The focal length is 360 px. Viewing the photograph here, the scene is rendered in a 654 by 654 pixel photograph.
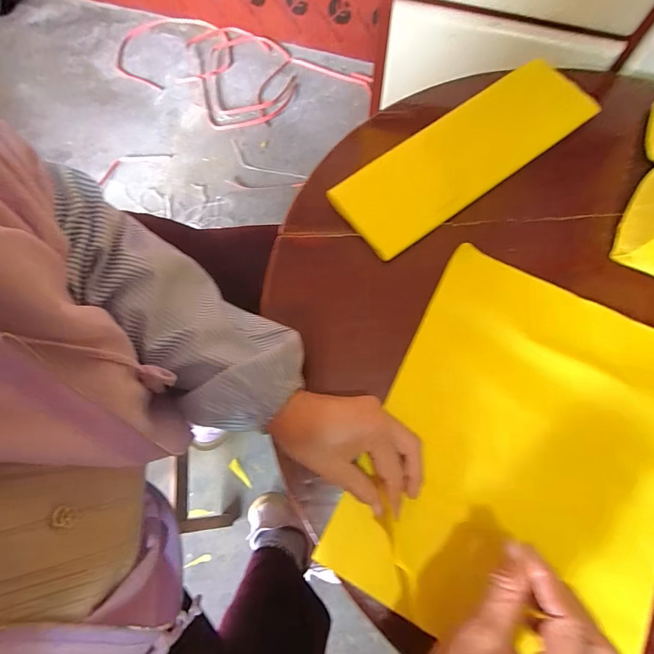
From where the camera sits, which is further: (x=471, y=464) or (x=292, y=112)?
(x=292, y=112)

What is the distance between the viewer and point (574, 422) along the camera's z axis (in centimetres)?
34.6

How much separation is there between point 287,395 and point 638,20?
67.6cm

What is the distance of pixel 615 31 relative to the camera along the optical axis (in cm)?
50.3

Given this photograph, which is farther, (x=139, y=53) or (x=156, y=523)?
(x=139, y=53)

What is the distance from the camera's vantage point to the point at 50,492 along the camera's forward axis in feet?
0.644

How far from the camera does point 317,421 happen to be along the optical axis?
29.3 centimetres

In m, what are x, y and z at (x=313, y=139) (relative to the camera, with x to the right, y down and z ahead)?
(-0.042, -0.571, 1.106)

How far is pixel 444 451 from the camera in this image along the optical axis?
35.1 centimetres

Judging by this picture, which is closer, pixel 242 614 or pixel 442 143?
pixel 442 143

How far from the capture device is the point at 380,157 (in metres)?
0.437

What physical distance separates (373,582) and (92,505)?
23.4cm

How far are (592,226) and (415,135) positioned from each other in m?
0.234

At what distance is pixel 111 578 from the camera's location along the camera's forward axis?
22.3 cm

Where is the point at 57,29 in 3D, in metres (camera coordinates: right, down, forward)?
(-0.938, -1.034, 1.261)

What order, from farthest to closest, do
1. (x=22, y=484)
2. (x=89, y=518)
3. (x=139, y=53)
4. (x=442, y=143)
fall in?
(x=139, y=53), (x=442, y=143), (x=89, y=518), (x=22, y=484)

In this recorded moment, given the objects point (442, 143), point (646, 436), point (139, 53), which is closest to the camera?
point (646, 436)

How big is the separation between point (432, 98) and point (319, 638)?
2.604 ft

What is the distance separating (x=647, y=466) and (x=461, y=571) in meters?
0.196

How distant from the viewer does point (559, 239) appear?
42.0 centimetres

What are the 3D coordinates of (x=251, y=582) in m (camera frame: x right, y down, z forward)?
(-0.122, 0.415, 0.588)

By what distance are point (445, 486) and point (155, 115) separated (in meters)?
1.298

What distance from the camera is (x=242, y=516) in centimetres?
79.1
